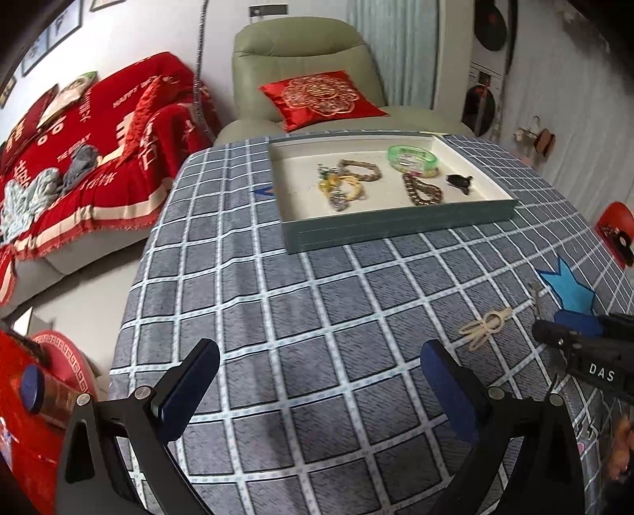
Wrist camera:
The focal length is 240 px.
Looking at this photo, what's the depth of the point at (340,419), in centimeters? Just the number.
12.5
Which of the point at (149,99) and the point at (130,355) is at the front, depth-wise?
point at (130,355)
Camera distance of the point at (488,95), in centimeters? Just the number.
123.5
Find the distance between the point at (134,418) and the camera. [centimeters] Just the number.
4.9
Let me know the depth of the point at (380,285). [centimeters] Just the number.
18.9
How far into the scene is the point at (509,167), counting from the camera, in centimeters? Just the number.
38.0
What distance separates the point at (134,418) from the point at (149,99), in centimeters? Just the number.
106.1
